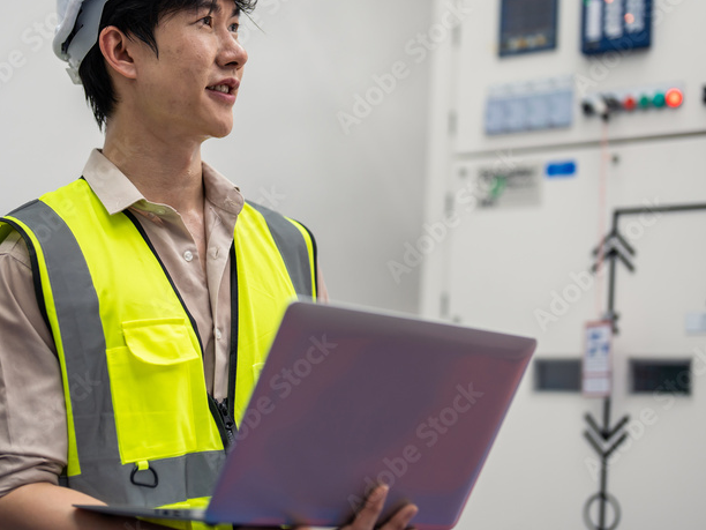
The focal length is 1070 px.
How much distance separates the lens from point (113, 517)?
111cm

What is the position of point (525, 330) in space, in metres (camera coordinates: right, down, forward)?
(0.46, 0.18, 2.87)

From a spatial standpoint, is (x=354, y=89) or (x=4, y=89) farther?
(x=354, y=89)

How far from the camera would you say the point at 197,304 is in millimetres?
1326

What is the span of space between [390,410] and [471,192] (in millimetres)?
2013

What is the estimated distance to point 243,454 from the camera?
97cm

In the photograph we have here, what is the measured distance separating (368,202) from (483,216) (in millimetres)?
624

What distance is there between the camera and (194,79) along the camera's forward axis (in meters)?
1.35

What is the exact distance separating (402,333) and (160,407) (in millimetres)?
350

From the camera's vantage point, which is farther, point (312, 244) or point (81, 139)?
point (81, 139)

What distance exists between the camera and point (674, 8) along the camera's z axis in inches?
108

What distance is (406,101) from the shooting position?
12.1 ft

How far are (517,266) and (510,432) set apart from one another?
445mm

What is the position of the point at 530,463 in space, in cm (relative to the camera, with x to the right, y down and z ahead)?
(46, 52, 281)

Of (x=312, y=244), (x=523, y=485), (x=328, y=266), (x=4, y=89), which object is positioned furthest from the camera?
(x=328, y=266)

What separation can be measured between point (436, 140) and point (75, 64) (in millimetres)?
1759

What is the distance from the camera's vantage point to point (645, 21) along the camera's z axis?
2757 millimetres

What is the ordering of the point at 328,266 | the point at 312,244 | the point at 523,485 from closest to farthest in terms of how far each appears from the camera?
1. the point at 312,244
2. the point at 523,485
3. the point at 328,266

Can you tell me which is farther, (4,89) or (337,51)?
(337,51)

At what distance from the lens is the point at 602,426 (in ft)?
8.92

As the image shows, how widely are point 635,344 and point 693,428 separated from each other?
25 cm

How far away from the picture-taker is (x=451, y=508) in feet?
3.90

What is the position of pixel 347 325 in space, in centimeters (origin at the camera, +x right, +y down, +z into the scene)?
(0, 5, 98)
